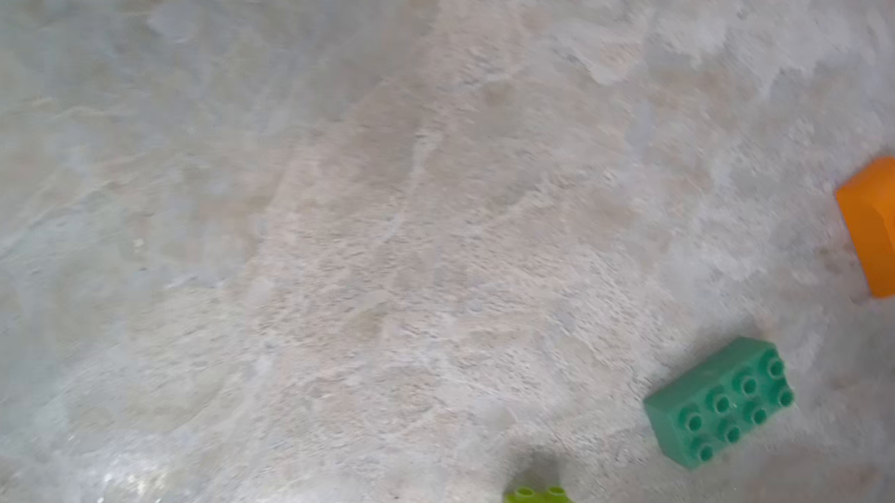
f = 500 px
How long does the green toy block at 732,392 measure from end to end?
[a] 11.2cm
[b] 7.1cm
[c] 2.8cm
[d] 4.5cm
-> [b]
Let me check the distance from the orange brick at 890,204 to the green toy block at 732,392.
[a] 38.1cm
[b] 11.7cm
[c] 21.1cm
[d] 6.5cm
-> [b]
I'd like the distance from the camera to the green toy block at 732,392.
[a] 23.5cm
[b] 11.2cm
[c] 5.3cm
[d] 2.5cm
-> [a]
